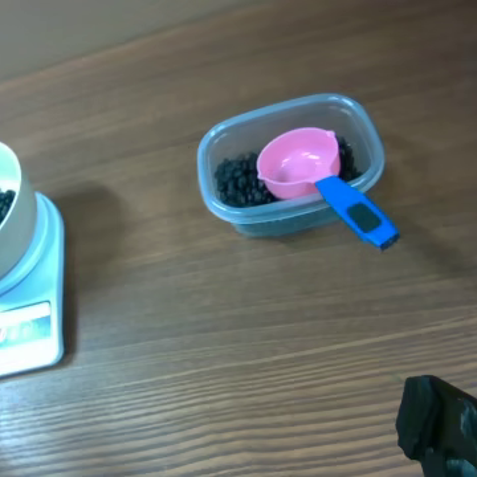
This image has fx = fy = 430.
Estimate the pink scoop's real width, not how big it looks in the image. Tell me briefly.
Answer: Something like 7.4 cm.
Which is at a greater distance from the camera, the blue handle or the pink scoop? Answer in a sentence.
Answer: The pink scoop is further away.
What's the spatial distance between the blue handle at pixel column 358, row 211 and the pink scoop at pixel column 298, row 158? Tell me briefly.
Answer: Around 11.1 cm, point to point.
